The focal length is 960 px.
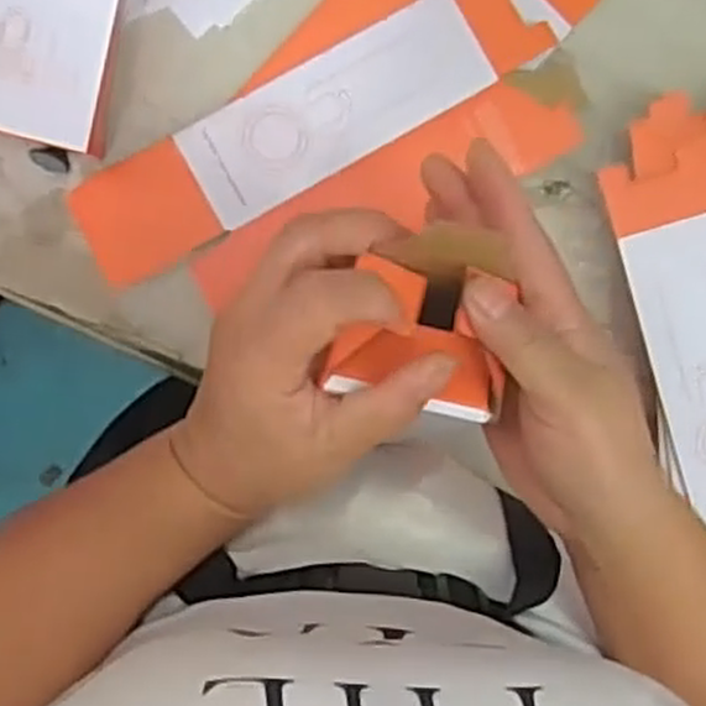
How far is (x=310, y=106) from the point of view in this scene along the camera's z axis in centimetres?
54.1

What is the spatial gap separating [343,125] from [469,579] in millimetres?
267

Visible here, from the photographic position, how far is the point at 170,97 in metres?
0.55

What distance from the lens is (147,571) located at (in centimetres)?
37.0

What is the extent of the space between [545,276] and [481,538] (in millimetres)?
117

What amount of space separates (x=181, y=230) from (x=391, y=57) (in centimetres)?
15.2

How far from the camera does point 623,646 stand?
36.9cm

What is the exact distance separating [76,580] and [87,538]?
16mm

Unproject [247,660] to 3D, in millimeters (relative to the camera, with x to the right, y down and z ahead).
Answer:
(-25, 74, 236)

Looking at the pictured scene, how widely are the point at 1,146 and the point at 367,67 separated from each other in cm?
20.6

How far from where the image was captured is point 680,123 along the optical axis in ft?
1.69

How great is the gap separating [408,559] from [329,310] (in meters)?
0.12

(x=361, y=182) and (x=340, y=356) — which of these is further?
(x=361, y=182)

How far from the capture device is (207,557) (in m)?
0.39

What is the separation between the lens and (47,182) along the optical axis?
0.55 m

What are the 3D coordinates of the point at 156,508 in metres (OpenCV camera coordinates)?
(-0.074, 0.060, 0.375)

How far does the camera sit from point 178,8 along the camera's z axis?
544 mm

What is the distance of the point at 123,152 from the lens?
21.58 inches

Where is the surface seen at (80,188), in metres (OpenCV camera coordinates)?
(-0.149, -0.091, 0.545)
